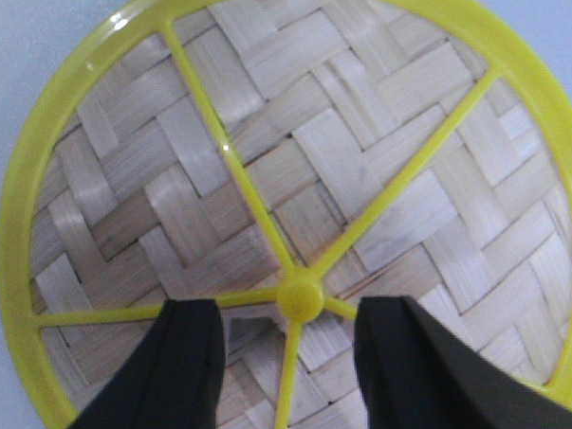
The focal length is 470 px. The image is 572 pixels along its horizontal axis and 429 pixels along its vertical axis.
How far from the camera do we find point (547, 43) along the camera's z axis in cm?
18.2

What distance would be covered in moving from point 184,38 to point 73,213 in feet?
0.23

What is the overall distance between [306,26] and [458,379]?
11.9cm

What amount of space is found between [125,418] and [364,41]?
5.13 inches

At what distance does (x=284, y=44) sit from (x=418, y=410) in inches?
4.61

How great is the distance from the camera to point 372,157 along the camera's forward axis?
0.15 m

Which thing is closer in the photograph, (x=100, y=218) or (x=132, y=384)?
(x=132, y=384)

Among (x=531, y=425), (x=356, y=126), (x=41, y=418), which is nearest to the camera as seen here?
(x=531, y=425)

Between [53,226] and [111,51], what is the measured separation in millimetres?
64

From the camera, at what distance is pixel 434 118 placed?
0.15 metres

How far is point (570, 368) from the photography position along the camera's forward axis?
0.17m

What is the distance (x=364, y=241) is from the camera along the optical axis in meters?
0.15

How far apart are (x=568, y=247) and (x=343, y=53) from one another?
0.333 ft

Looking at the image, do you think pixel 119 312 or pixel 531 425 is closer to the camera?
pixel 531 425

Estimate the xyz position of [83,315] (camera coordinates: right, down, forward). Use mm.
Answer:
(-69, 35, 160)

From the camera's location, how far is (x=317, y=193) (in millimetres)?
146

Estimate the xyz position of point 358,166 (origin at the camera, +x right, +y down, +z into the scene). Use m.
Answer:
(0.023, -0.015, 0.147)

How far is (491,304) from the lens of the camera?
15.7 centimetres

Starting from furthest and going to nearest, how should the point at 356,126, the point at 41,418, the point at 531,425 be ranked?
1. the point at 41,418
2. the point at 356,126
3. the point at 531,425

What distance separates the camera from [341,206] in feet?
0.48

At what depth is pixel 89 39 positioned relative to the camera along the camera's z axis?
16.0 cm

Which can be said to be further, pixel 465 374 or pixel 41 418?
pixel 41 418

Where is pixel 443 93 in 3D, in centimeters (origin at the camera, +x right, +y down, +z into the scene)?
(5.2, -4.0, 15.4)
